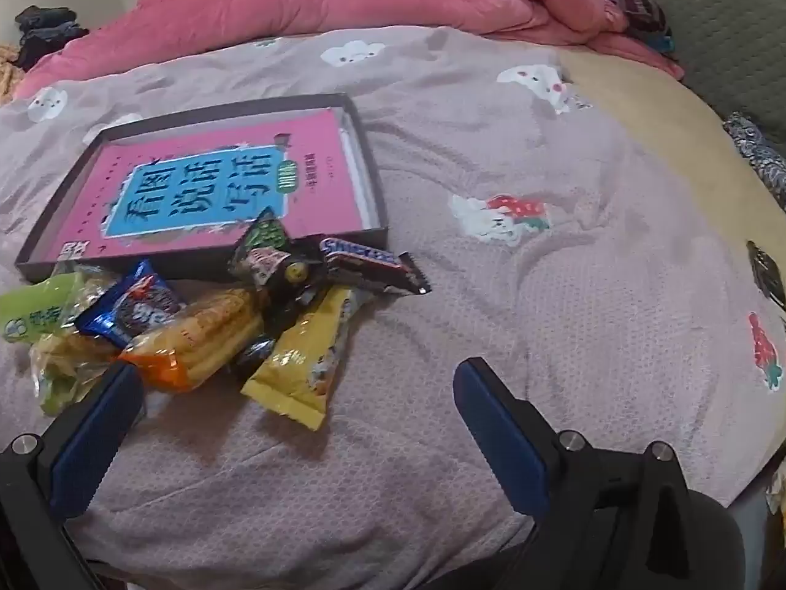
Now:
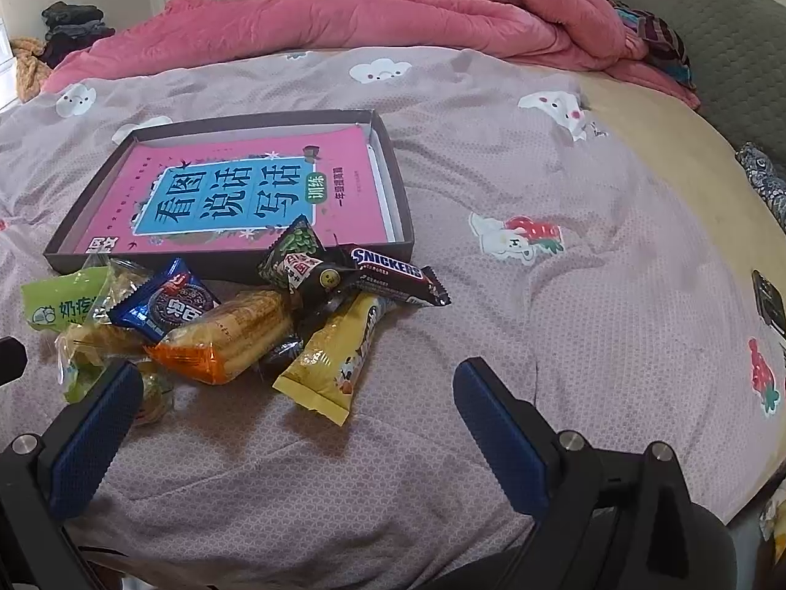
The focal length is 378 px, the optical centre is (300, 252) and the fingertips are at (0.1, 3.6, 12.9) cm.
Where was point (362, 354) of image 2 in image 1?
[336, 351]
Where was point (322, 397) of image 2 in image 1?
[294, 400]
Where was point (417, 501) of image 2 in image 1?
[403, 504]
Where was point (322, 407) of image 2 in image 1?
[295, 411]
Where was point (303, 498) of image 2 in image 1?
[283, 504]
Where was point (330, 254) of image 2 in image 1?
[298, 246]
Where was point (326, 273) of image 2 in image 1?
[293, 267]
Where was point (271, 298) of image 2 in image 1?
[238, 297]
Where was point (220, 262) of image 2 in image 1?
[189, 260]
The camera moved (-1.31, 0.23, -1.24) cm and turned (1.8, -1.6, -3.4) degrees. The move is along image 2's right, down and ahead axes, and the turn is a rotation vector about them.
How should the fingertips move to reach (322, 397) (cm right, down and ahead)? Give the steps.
Same point in image 1: (294, 400)
Lens distortion: small
Corrected for the turn = (294, 400) rotated by (-1.8, 1.6, 3.4) degrees = (295, 413)
Disparity in x = 295 - 322 = -27 px
Pixels from centre = 295 - 300 = -5 px
Depth = (focal length * move right - pixels from centre * move ahead) / disparity = (378 * (-1.31) - (-5) * (-1.24)) / (-27) = (-495.18 - 6.2) / (-27) = -501.38 / (-27) = 18.6 cm
Right of the camera ≈ 1.1 cm
Down from the camera ≈ 7.5 cm
From the fingertips = (right, down, depth) - fingertips = (1.1, 7.5, 18.6) - (0.1, 3.6, 12.9) = (1.0, 3.9, 5.7) cm
If I closed now, would that point be between the fingertips? no
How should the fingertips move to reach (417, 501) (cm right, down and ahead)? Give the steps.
Same point in image 1: (403, 504)
Lens distortion: large, but it mostly cancels out here
Corrected for the turn = (403, 504) rotated by (-1.8, 1.6, 3.4) degrees = (401, 530)
Disparity in y = 530 - 501 = 29 px
Pixels from centre = 530 - 252 = 278 px
Depth = (focal length * move down - pixels from centre * move ahead) / disparity = (378 * 0.23 - 278 * (-1.24)) / 29 = (86.94 - (-344.72)) / 29 = 431.66 / 29 = 14.9 cm
Right of the camera ≈ 5.7 cm
Down from the camera ≈ 12.2 cm
From the fingertips = (right, down, depth) - fingertips = (5.7, 12.2, 14.9) - (0.1, 3.6, 12.9) = (5.6, 8.6, 2.0) cm
If I closed now, would that point be between the fingertips? no
